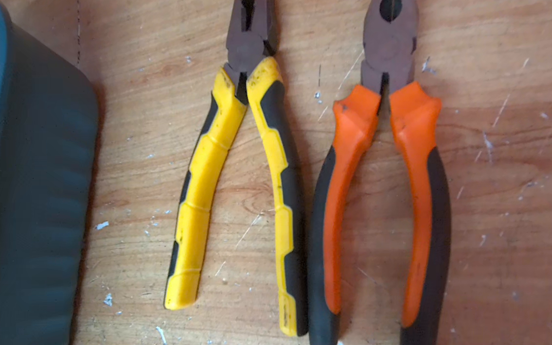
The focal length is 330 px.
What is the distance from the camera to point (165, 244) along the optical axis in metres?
0.187

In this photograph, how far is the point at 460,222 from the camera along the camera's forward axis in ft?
0.434

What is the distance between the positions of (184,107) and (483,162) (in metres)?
0.161

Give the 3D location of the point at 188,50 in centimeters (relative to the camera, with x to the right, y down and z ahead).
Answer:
(-5.4, -6.9, 21.3)

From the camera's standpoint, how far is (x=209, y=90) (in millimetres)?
199

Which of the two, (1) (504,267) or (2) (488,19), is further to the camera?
(2) (488,19)

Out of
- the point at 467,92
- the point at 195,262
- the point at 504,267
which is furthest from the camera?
the point at 195,262

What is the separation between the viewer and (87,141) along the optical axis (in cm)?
21.1

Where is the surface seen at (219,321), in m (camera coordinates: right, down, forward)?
(-0.029, 0.072, 0.163)

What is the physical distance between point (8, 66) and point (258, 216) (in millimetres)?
137

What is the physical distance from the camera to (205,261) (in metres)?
0.174

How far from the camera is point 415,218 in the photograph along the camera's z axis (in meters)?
0.124

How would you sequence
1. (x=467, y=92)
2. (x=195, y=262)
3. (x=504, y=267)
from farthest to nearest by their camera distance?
(x=195, y=262)
(x=467, y=92)
(x=504, y=267)

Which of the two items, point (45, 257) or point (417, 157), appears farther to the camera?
point (45, 257)

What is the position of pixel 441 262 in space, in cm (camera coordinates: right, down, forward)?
(6.2, 3.1, 11.7)

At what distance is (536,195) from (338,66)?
102mm

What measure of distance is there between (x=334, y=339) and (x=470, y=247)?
0.066 meters

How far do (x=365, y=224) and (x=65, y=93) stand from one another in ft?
0.597

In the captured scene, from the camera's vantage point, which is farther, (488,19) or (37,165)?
(37,165)

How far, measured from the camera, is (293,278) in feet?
0.451

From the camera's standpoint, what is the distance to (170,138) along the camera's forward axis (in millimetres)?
203

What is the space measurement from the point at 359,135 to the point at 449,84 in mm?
49

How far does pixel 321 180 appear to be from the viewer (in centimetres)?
14.4
